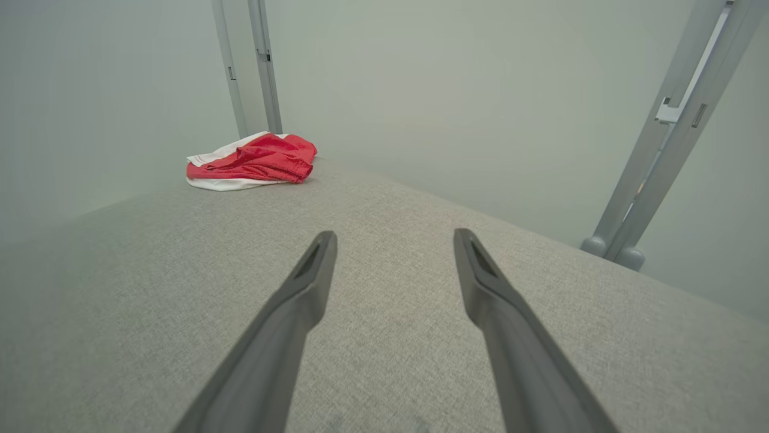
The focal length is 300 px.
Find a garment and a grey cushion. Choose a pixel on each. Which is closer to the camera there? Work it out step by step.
Garment: pixel (268, 158), depth ≈ 42.0 cm
Grey cushion: pixel (137, 289), depth ≈ 25.3 cm
Compare the depths: 25.3 < 42.0
Closer: grey cushion
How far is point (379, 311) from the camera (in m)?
0.230
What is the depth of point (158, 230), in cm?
32.7
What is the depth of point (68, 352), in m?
0.205
